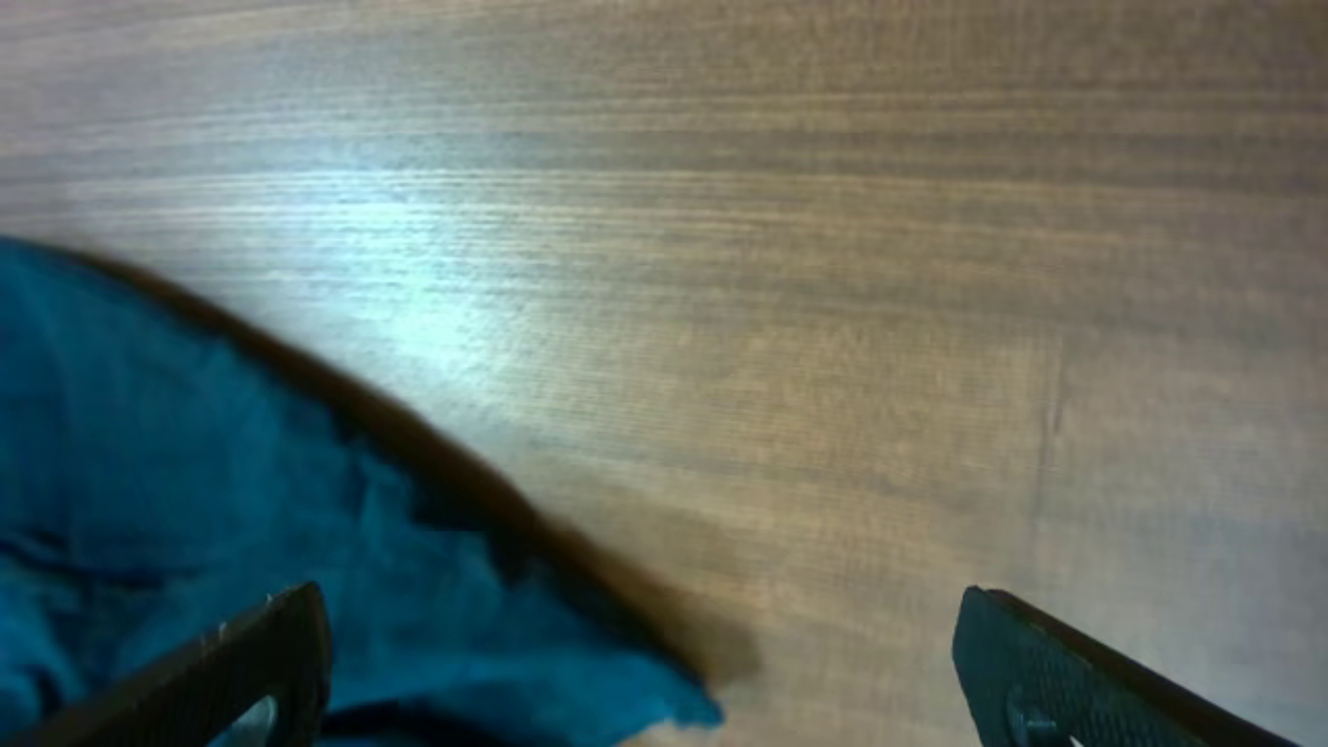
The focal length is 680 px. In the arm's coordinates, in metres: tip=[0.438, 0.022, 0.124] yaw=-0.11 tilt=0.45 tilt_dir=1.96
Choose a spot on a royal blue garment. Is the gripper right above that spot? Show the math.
Royal blue garment: at (200, 494)
Where the gripper would land: (751, 463)
Error right in the image ≈ -0.208 m
Error up in the image ≈ -0.018 m
Image right, in the arm's axes = (cos(yaw), sin(yaw)) = (cos(-0.11), sin(-0.11)) = (0.994, -0.110)
Image up, in the arm's axes = (-sin(yaw), cos(yaw)) = (0.110, 0.994)
Move = error right * image right + error up * image up = -0.208 * (0.994, -0.110) + (-0.018) * (0.110, 0.994) = (-0.209, 0.005) m
New position = tip + move = (0.438, 0.022) + (-0.209, 0.005) = (0.229, 0.027) m
Length of the move = sqrt((-0.209)^2 + 0.005^2) = 0.209 m
Lined up (within 0.02 m)? 0.209 >= 0.02, so no
